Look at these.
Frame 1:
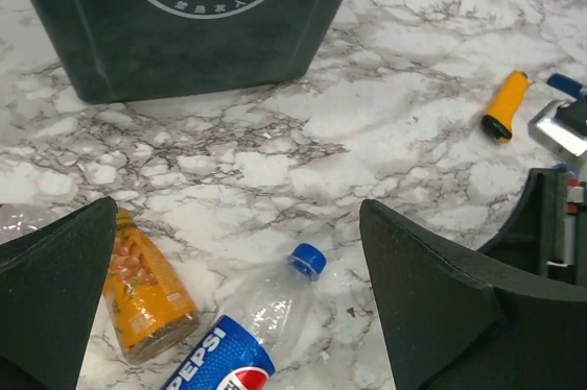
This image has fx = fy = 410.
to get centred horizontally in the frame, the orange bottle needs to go right.
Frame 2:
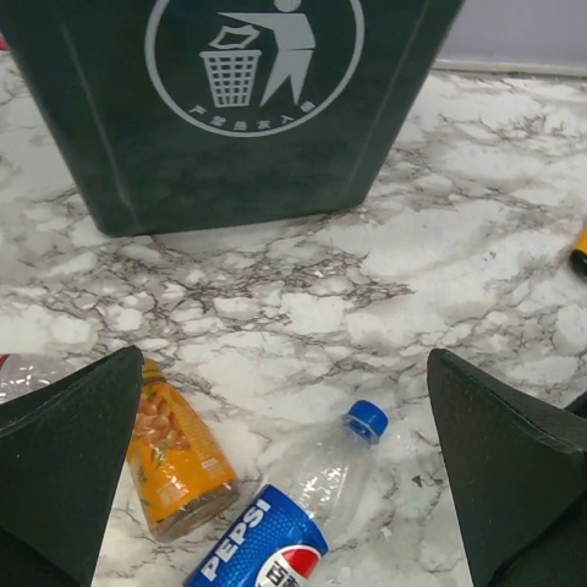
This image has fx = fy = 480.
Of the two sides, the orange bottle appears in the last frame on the left.
